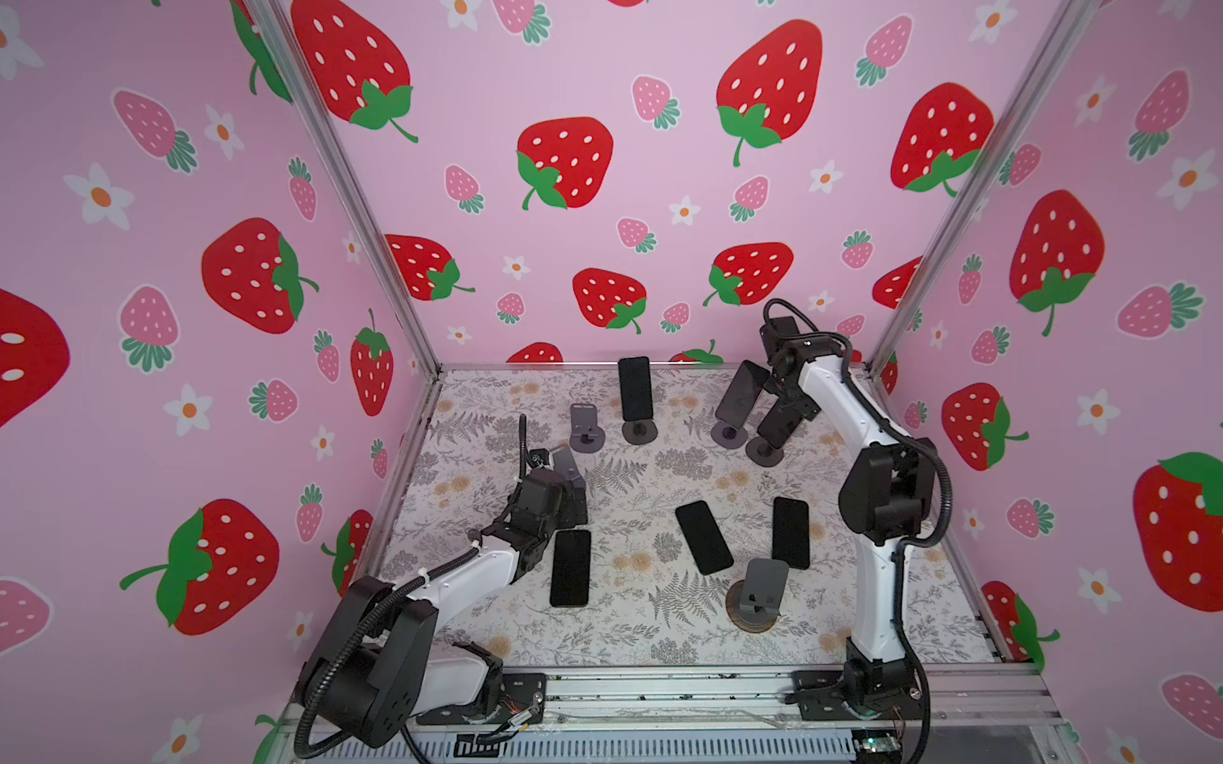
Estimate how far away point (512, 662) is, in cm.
79.4
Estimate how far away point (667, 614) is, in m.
0.841
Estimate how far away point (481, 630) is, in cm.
82.4
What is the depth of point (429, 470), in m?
1.035
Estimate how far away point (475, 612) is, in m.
0.842
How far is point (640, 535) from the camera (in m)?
0.938
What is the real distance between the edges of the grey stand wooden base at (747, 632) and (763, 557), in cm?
15.6
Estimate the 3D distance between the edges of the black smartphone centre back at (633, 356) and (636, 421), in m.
0.145
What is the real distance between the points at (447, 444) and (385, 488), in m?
0.165
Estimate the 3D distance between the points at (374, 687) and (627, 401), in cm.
70.8
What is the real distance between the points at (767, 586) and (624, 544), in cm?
28.5
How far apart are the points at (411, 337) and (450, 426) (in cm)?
25.3
